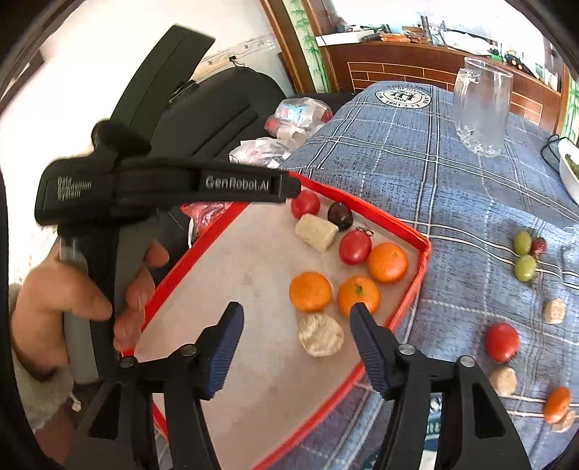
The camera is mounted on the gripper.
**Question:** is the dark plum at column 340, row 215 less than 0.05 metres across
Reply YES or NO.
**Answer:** YES.

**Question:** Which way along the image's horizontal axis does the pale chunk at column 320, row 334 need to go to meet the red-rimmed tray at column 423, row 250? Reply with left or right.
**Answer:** Right.

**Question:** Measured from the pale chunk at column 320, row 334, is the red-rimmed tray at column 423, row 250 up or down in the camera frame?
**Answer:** Up.

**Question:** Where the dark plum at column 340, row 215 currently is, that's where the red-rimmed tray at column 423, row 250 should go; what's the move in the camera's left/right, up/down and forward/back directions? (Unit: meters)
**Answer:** Left by 0.071 metres / up by 0.033 metres / forward by 0.034 metres.

